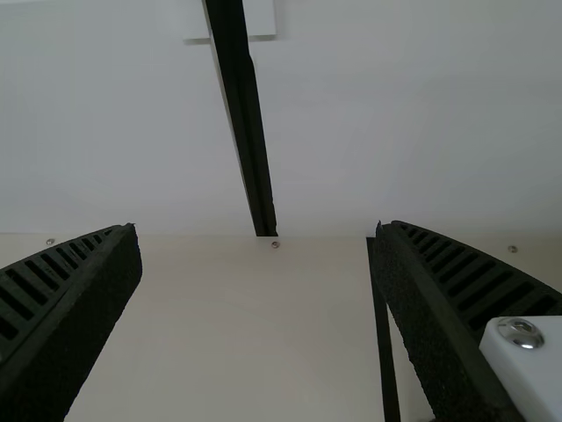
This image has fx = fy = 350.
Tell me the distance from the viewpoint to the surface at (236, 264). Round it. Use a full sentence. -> The range from the camera to the surface at (236, 264) is 0.59 m.
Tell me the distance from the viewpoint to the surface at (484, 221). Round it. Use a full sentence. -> The range from the camera to the surface at (484, 221) is 0.55 m.
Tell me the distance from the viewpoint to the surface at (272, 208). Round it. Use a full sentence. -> The range from the camera to the surface at (272, 208) is 0.57 m.
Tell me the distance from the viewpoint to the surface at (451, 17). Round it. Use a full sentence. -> The range from the camera to the surface at (451, 17) is 0.33 m.
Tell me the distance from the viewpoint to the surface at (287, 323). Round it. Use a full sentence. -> The range from the camera to the surface at (287, 323) is 0.52 m.
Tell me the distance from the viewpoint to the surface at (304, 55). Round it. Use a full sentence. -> The range from the camera to the surface at (304, 55) is 0.37 m.
